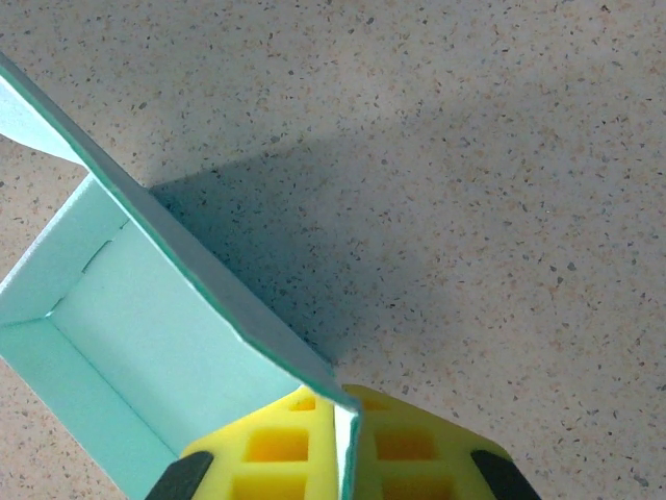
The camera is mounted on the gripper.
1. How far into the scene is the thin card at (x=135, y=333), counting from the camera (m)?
It's roughly 0.230 m from the lens.
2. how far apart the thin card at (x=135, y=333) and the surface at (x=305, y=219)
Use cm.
Roughly 11.6 cm in a straight line.
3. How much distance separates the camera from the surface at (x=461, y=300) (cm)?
Around 21.3 cm.
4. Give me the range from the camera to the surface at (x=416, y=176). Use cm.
Approximately 21.8 cm.
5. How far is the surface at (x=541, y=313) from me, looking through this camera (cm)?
It's roughly 20.7 cm from the lens.
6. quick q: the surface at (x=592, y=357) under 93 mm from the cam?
No
